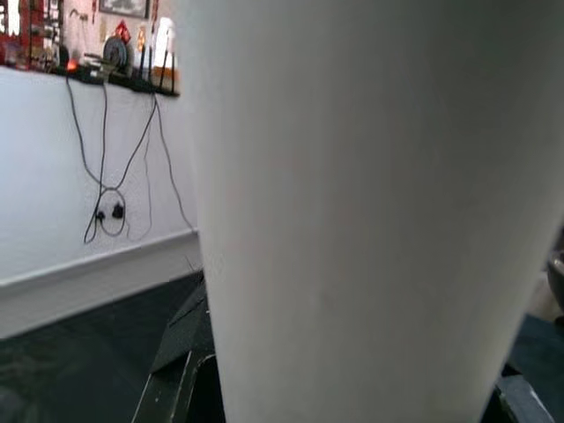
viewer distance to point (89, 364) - 353 mm
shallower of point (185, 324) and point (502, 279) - point (502, 279)
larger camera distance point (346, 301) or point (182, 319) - point (182, 319)
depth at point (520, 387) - 65 mm
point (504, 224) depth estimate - 45 mm
